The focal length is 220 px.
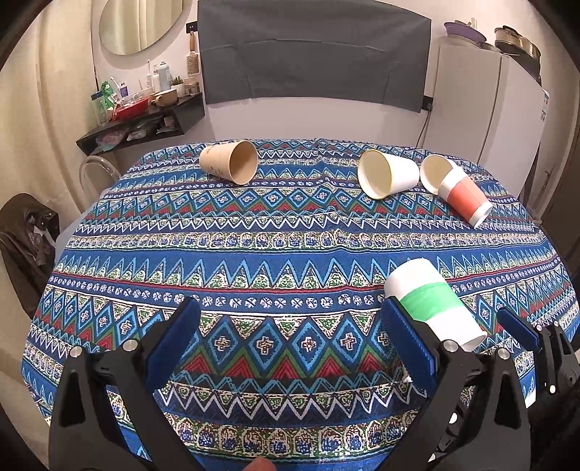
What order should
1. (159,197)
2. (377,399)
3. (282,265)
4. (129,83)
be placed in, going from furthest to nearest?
(129,83) → (159,197) → (282,265) → (377,399)

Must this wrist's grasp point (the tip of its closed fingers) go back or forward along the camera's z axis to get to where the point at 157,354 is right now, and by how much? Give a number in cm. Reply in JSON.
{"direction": "back", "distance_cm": 6.7}

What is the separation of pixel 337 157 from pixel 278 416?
0.424 meters

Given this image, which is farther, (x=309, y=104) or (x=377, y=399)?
(x=309, y=104)

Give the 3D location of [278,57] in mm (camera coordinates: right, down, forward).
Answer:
(-51, -831, 792)

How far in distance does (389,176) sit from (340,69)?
0.904 metres

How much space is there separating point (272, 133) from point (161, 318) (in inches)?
43.09

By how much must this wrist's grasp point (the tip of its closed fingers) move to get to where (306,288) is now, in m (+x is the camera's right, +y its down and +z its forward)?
(0.017, 0.016, 0.084)

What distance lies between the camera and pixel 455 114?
2.464 ft

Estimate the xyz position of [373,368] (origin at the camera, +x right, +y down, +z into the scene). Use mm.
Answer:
(70, 111, 153)

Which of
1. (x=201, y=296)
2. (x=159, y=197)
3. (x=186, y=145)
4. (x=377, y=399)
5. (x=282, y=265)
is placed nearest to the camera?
(x=377, y=399)

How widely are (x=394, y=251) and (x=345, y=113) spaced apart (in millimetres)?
1011

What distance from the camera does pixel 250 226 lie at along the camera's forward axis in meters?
0.278

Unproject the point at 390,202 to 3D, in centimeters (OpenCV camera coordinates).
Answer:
(15.7, -5.2, 32.1)

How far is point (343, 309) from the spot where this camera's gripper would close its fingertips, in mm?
89

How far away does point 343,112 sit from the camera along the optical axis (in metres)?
0.997

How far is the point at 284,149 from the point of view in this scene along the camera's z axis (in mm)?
437

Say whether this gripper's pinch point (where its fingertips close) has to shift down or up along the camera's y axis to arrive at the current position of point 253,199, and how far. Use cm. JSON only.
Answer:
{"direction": "up", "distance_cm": 8.7}

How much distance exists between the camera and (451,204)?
1.006 feet

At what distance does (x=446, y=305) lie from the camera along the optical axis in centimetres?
12.5

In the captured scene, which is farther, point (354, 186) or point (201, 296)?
point (354, 186)

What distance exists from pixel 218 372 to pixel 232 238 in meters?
0.154

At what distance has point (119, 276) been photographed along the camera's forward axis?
213 millimetres

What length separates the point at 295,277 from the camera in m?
0.224

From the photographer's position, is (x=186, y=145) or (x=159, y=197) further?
(x=186, y=145)

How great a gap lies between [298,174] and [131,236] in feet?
0.945

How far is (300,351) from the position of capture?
168mm
